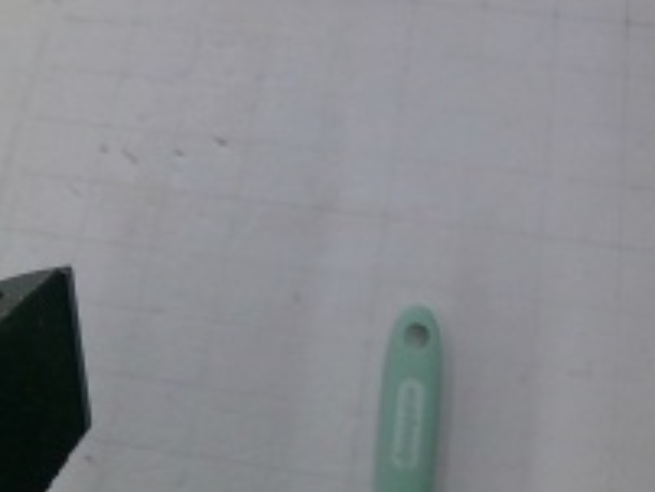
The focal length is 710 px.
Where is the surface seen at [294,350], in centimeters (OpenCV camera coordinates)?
(-0.9, 3.1, 21.0)

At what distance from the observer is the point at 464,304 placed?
210 millimetres

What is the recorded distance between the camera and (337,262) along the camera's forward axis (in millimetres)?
217

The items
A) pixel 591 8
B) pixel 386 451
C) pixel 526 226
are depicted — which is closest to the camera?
pixel 386 451

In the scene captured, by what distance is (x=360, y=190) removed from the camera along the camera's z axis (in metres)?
0.223

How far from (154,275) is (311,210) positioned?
52 mm

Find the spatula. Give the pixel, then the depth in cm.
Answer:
[402,480], 19.2 cm

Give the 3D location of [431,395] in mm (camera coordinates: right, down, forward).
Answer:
(30, 43, 201)

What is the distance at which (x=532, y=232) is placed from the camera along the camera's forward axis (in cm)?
21.5

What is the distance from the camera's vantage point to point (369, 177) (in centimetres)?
22.4

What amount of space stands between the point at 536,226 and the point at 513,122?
0.118 ft

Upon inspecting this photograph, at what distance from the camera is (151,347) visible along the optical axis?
21.3 cm

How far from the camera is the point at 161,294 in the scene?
0.715ft

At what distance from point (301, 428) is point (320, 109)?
102 millimetres

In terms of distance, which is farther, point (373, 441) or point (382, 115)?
point (382, 115)

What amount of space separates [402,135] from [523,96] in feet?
0.137

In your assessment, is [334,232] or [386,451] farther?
[334,232]

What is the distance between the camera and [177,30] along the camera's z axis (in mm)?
246
